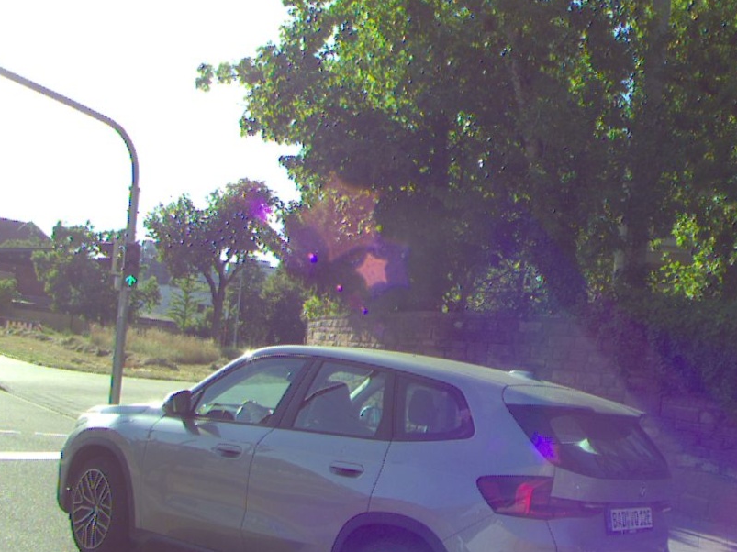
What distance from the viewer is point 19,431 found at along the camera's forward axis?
13.4 meters

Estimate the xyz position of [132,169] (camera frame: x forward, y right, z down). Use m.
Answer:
(17.72, -4.43, -1.91)

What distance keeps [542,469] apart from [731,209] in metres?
13.2

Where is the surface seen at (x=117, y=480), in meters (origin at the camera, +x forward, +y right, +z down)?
(5.98, -1.65, 1.31)

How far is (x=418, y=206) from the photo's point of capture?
17705mm

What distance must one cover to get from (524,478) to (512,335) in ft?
32.5

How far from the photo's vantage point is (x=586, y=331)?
495 inches

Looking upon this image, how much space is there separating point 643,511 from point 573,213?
384 inches

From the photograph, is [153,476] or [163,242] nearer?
[153,476]

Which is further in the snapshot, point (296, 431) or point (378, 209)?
point (378, 209)

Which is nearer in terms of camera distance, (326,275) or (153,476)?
(153,476)

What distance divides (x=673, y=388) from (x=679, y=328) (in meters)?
0.74

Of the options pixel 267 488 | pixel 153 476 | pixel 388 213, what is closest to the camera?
pixel 267 488

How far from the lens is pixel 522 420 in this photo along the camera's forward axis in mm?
4328

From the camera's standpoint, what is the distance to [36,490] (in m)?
8.59

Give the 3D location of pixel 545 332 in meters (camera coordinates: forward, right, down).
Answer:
(13.31, 2.65, 0.81)

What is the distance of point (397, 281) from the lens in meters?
17.2

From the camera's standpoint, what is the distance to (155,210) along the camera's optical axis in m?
58.2

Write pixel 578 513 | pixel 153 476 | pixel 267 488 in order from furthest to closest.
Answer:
1. pixel 153 476
2. pixel 267 488
3. pixel 578 513

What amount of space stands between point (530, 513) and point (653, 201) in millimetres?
8777

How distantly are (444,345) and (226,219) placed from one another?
42311 mm

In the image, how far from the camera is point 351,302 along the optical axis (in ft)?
59.8

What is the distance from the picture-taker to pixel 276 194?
57620 millimetres
